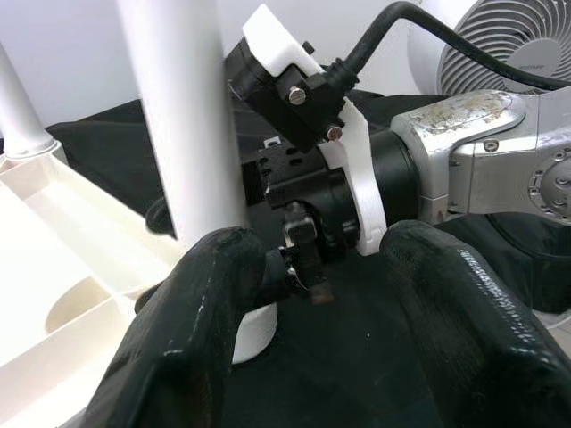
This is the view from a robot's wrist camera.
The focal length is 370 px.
depth at the leg at 187,116: 0.159 meters
the white fan at 500,36 depth from viewpoint: 0.436 meters
farther from camera (pixel 454,172 vs pixel 280,95): pixel 454,172
the white fan at 500,36–pixel 280,95 distance: 0.435 meters
straight-line distance pixel 296,96 to pixel 12,145: 0.403 meters
more remote of pixel 12,145 and pixel 255,276: pixel 12,145
camera-to-pixel 128,13 distance: 0.143 meters
